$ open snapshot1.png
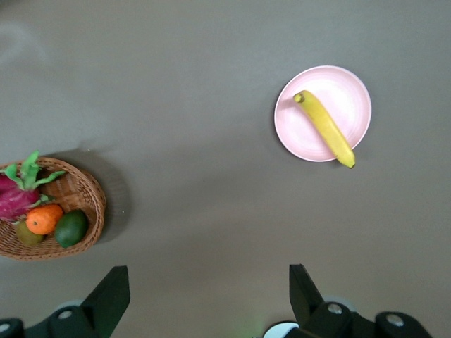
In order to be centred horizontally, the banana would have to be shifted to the left.
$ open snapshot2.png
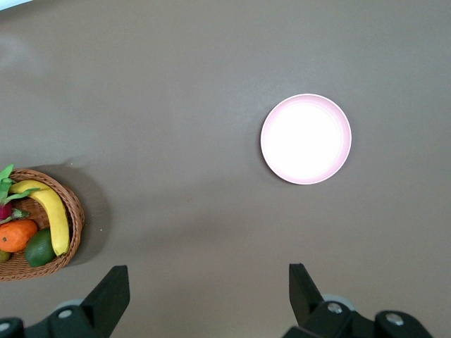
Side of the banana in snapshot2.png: left.
